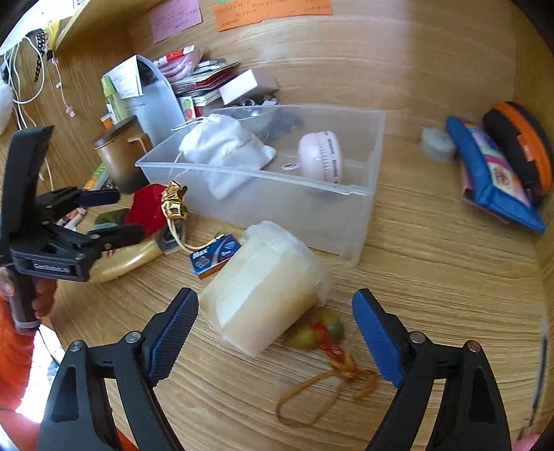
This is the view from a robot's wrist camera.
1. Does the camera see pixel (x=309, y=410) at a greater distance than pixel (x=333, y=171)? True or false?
false
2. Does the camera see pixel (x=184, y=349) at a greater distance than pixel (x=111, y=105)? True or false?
false
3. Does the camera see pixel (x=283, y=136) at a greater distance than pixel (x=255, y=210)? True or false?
true
